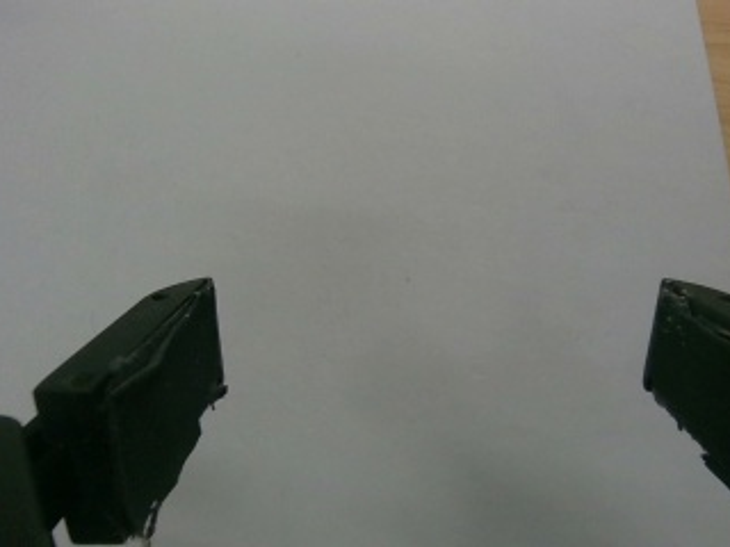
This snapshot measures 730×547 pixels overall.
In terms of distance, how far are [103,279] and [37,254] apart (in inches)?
1.11

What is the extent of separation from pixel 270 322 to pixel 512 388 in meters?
0.081

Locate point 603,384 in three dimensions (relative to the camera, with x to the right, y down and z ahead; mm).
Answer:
(76, 35, 153)

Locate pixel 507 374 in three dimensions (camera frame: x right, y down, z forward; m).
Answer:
(0.045, 0.032, 0.155)

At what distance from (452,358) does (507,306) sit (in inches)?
1.11

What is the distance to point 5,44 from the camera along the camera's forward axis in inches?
9.98

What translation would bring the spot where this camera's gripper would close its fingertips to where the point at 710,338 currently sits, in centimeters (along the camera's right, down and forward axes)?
(4.0, 0.4, -3.7)

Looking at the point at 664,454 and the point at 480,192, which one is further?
the point at 480,192

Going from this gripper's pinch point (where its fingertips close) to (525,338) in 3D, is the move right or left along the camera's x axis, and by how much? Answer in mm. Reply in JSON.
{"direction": "right", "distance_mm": 39}

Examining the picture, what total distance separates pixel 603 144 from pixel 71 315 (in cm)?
21.5

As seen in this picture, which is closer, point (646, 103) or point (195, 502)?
point (195, 502)

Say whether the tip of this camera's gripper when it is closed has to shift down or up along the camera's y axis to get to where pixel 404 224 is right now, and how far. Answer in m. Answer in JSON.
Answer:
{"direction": "up", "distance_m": 0.025}

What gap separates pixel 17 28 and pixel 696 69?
34.8cm

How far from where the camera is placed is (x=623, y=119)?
0.217 meters

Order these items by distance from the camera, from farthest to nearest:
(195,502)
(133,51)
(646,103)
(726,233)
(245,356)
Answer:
(133,51) → (646,103) → (726,233) → (245,356) → (195,502)

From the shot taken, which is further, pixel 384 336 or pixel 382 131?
pixel 382 131

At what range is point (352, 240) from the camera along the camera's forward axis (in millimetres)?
184

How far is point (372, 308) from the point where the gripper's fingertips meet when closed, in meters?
0.058

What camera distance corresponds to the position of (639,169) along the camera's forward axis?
201mm

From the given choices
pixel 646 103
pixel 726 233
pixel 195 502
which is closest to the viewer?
pixel 195 502

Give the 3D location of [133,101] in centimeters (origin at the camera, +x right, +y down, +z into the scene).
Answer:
(-10.4, -7.8, 22.8)

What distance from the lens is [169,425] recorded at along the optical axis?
0.248 feet

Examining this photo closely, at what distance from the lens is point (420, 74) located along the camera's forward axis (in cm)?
23.7

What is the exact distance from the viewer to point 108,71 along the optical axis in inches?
9.45

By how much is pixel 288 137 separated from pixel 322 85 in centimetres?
3.8

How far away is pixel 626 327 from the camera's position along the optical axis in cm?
16.3

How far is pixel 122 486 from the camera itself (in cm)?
6.4
